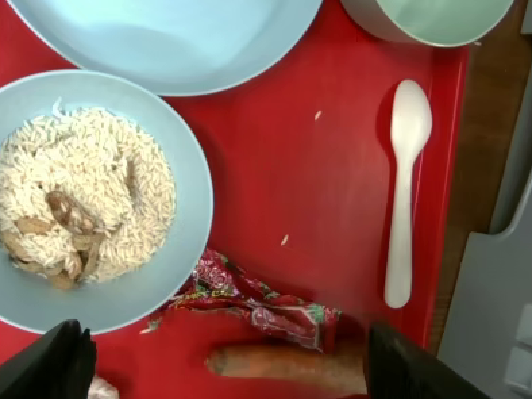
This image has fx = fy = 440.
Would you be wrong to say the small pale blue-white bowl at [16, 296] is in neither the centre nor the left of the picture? yes
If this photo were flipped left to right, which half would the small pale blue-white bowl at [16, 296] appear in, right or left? right
